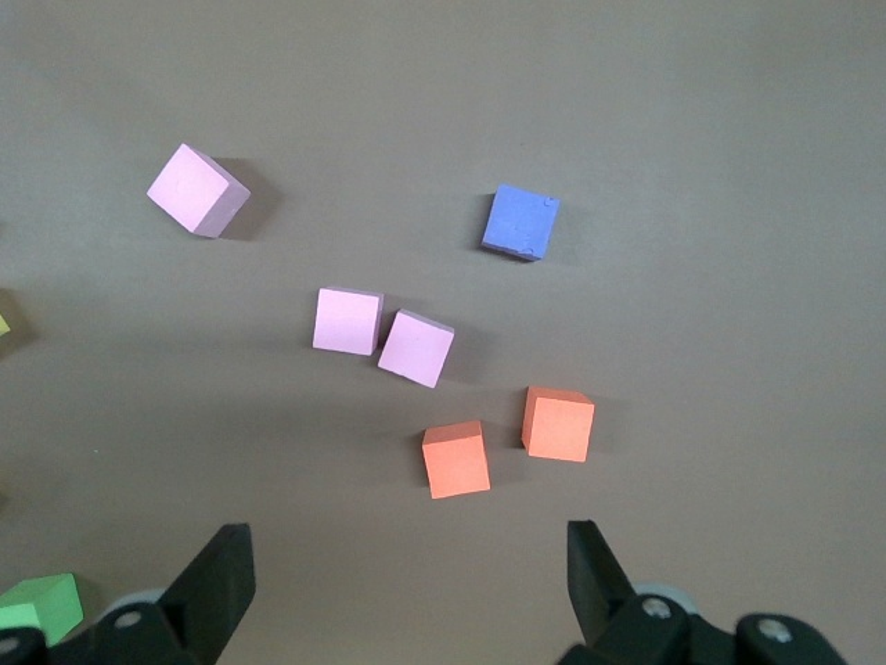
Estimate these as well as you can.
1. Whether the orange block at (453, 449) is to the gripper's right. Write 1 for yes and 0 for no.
1
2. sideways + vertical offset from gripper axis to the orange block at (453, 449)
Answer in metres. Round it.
0.02 m right, then 0.10 m down
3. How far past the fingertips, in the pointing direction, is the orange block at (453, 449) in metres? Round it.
0.37 m
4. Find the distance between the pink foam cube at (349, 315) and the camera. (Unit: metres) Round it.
0.53 m
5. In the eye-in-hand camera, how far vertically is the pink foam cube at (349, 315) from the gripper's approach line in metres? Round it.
0.04 m up
